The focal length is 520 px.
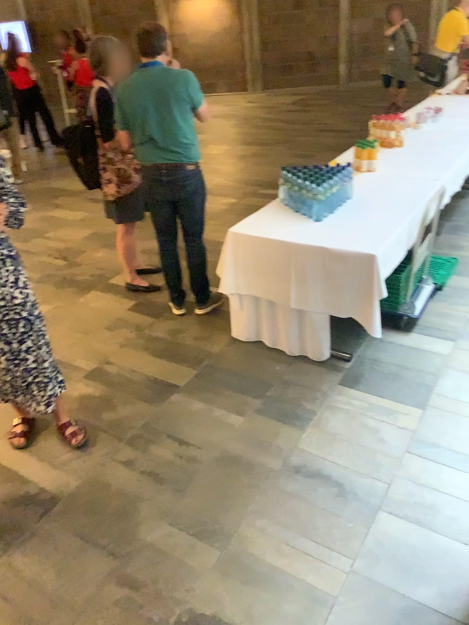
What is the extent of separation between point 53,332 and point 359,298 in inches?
81.3

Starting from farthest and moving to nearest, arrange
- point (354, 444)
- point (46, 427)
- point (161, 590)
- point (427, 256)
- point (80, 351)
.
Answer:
point (427, 256) > point (80, 351) > point (46, 427) > point (354, 444) > point (161, 590)

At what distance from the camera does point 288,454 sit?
2.41 m

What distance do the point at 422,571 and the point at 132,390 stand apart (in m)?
1.70

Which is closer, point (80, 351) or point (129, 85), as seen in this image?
point (129, 85)

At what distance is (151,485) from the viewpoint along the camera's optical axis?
7.58 feet

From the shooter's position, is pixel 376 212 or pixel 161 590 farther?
pixel 376 212

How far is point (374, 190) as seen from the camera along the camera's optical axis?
3250 mm

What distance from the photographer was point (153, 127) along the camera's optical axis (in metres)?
2.91

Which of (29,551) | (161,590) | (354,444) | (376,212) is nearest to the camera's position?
(161,590)

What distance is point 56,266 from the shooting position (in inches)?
175

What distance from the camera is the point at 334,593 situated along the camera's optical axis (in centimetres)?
182

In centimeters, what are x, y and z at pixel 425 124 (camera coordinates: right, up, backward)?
(167, 158, -453)

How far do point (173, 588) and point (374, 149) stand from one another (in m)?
3.29

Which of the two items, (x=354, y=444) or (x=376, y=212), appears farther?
(x=376, y=212)

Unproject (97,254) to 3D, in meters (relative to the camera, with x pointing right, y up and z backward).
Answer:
(-1.20, 0.46, -4.60)

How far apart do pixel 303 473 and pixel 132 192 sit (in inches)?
79.7

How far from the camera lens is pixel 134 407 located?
279 centimetres

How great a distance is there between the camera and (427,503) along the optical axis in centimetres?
210

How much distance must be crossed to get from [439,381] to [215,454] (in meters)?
1.26

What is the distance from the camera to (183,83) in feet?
9.77

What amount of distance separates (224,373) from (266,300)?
0.48 meters

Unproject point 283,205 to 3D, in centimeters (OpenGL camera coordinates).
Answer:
(29, 59, -305)
